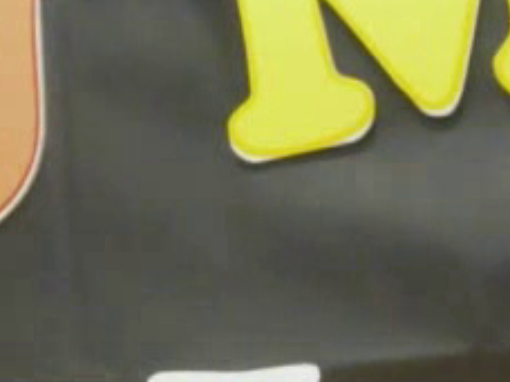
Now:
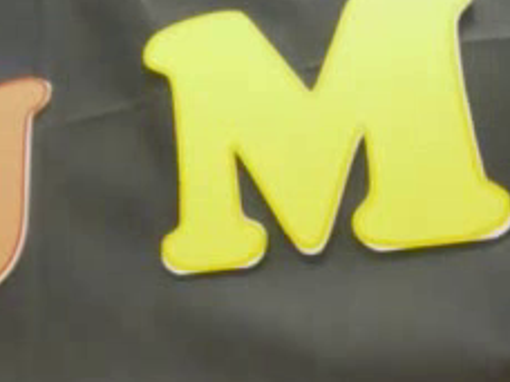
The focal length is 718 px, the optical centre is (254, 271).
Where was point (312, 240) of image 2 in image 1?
[439, 96]
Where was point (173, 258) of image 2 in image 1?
[244, 140]
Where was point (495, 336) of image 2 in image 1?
out of view
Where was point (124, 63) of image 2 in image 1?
out of view
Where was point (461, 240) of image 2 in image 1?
out of view
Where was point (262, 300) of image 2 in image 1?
[375, 187]
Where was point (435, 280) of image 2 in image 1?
out of view
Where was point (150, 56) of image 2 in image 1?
out of view
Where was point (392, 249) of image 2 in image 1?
out of view
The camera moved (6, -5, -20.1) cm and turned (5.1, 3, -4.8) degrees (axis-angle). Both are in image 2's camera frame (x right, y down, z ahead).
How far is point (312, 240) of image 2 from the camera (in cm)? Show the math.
Match in image 1: (439, 96)
Lens distortion: too large to triangulate
Depth by eye ~ 69.5 cm
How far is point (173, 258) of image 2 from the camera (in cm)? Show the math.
Match in image 1: (244, 140)
Lens distortion: too large to triangulate
Depth by eye ~ 73.9 cm
